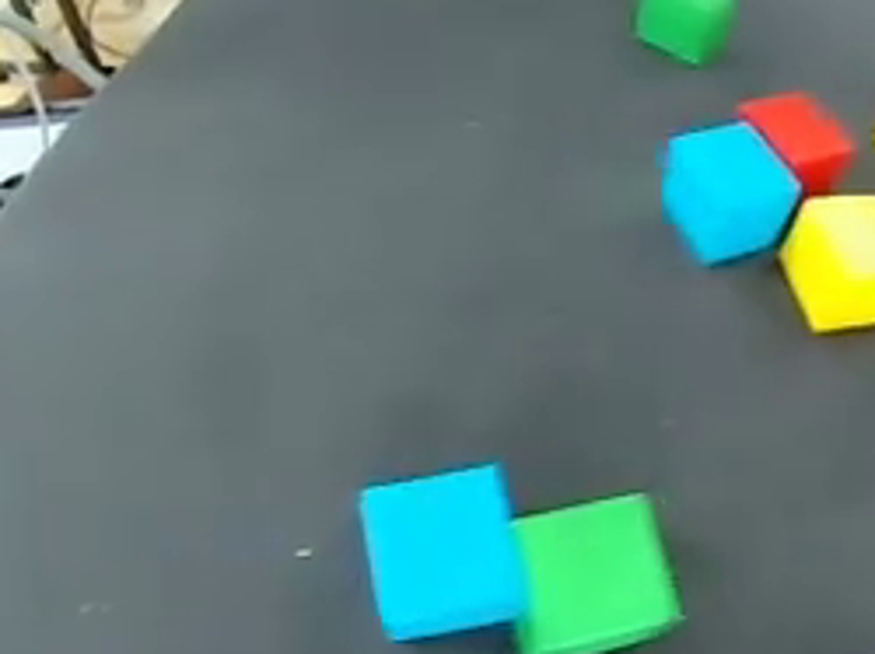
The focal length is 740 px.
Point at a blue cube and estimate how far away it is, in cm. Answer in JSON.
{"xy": [442, 533], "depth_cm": 15.3}
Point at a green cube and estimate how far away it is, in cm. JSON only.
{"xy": [596, 568], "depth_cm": 14.8}
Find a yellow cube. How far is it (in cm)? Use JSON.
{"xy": [845, 257], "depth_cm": 17.9}
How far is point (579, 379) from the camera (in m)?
0.20
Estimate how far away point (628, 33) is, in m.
0.27
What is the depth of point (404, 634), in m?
0.15
